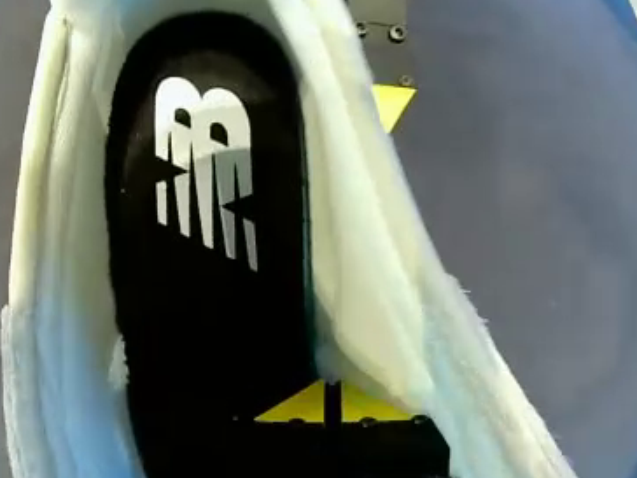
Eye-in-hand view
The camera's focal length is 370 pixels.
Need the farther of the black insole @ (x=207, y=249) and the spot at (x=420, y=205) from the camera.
That's the spot at (x=420, y=205).
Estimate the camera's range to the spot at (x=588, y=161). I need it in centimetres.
It's 17.4 centimetres away.
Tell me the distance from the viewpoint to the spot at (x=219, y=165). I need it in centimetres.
10.4 centimetres.
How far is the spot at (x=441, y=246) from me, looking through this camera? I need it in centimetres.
Approximately 15.4 centimetres.
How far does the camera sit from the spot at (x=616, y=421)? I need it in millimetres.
Around 169 millimetres.
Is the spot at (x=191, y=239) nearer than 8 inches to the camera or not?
Yes
